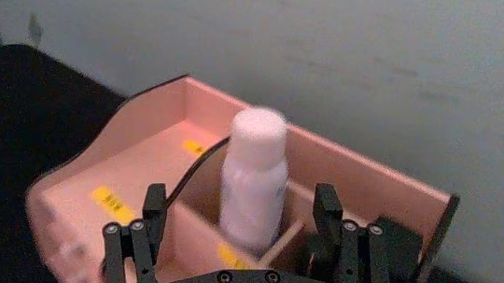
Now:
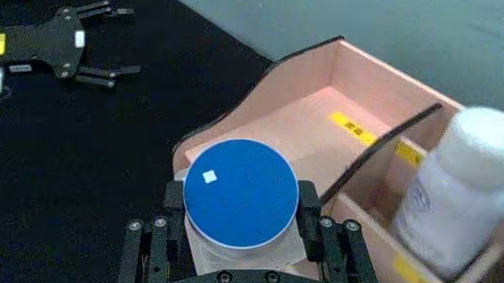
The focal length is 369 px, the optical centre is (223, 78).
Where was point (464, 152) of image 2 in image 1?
[240, 141]
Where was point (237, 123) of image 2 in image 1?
[93, 160]
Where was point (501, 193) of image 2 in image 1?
[276, 170]
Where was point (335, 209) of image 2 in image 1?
[176, 219]
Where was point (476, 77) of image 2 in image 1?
[298, 98]
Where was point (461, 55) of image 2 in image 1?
[284, 81]
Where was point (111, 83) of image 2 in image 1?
out of view
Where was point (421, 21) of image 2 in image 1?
[253, 57]
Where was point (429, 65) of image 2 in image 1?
[266, 93]
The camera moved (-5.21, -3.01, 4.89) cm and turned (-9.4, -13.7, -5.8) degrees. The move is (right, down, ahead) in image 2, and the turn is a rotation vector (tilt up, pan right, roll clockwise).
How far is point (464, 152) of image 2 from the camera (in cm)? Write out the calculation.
Match in image 1: (240, 141)
Lens distortion: small
Corrected for the turn = (240, 141) rotated by (9.4, 13.7, 5.8) degrees = (327, 87)
Shift in x = 327 − 464 = -137 px
Pixels from centre = 327 − 223 = 104 px
Depth = (focal length × move right − pixels from centre × move ahead) / shift = (369 × (-5.21) − 104 × 4.89) / (-137) = (-1922.49 − 508.56) / (-137) = -2431.05 / (-137) = 17.7 cm
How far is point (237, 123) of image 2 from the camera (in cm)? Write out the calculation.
Match in image 1: (93, 160)
Lens distortion: small
Corrected for the turn = (93, 160) rotated by (9.4, 13.7, 5.8) degrees = (184, 87)
Shift in x = 184 − 237 = -53 px
Pixels from centre = 184 − 223 = -39 px
Depth = (focal length × move right − pixels from centre × move ahead) / shift = (369 × (-5.21) − (-39) × 4.89) / (-53) = (-1922.49 − (-190.71)) / (-53) = -1731.78 / (-53) = 32.7 cm
